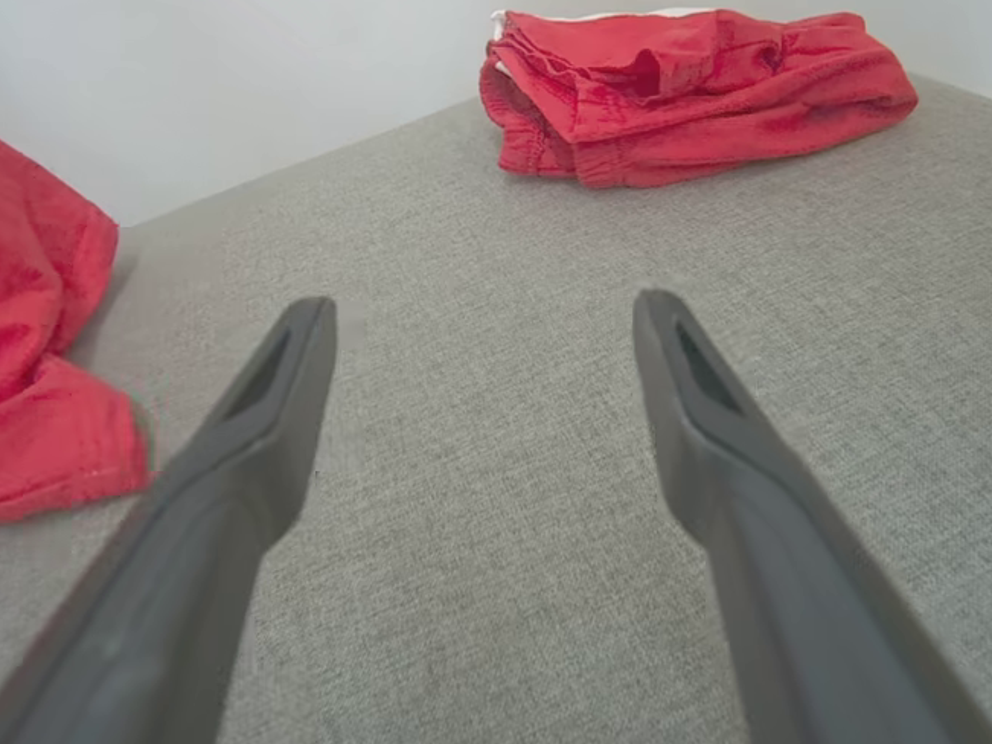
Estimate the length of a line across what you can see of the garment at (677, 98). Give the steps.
Real size: about 18.8 cm
Edges: (483, 100), (915, 96)
Size in the image = sqrt((915 - 483)^2 + (100 - 96)^2) = 432 px
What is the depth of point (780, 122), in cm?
29.8
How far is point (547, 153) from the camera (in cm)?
31.9
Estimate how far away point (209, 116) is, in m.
0.583
